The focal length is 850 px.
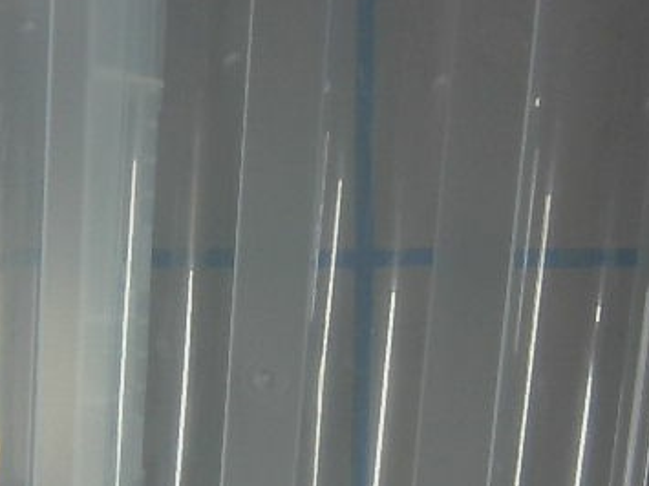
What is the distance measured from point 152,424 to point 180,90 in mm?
177

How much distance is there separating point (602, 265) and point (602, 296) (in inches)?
0.64

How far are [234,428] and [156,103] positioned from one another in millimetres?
176

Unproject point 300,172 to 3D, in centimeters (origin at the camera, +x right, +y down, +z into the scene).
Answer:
(-1.2, -3.6, 44.4)

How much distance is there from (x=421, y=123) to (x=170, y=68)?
131mm

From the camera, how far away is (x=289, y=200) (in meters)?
0.444

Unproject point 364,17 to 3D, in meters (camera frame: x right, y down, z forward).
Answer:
(0.020, -0.114, 0.438)

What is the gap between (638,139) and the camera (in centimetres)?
44.2

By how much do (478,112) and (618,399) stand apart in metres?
0.169

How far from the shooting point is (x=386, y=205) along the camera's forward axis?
0.444 metres

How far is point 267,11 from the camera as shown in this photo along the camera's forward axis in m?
0.439

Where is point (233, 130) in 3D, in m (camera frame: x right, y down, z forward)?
(-0.047, -0.058, 0.442)

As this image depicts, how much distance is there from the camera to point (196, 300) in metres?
0.448

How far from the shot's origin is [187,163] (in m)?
0.443

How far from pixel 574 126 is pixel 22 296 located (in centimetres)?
30.0

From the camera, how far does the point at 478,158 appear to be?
0.443 meters

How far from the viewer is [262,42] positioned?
0.440 m

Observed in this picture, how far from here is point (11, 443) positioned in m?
0.450
